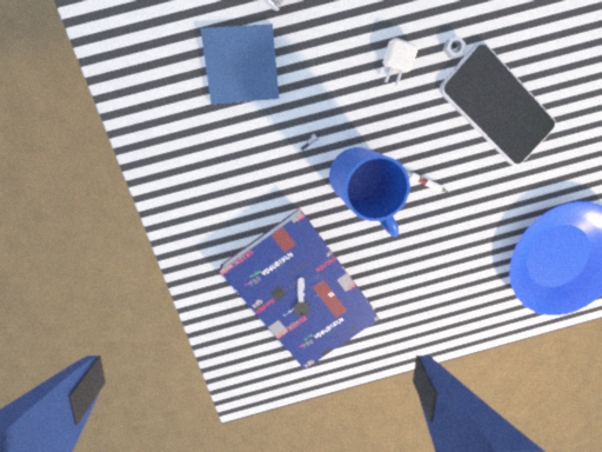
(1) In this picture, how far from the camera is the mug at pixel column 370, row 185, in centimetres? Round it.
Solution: Estimated at 47 centimetres.
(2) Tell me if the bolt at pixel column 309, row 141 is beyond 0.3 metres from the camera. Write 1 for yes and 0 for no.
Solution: 1
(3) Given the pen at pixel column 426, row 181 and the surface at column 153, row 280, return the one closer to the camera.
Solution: The pen at pixel column 426, row 181.
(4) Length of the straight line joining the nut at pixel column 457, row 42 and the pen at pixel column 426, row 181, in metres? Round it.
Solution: I'd say 0.16 metres.
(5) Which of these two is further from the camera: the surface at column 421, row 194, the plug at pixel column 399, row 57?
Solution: The surface at column 421, row 194 is more distant.
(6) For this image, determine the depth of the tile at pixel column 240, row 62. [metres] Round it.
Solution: Looks like 0.42 metres.
